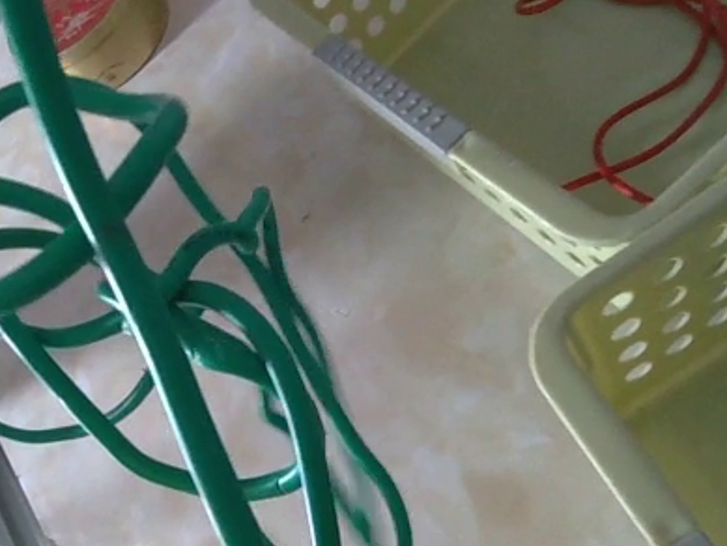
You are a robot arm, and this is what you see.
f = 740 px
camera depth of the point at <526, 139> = 0.32 m.
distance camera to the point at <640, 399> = 0.25 m.
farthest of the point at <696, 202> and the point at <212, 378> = The point at <212, 378>.
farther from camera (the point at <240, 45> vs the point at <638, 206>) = The point at <240, 45>.
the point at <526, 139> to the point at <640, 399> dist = 0.13 m.
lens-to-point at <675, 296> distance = 0.21 m.
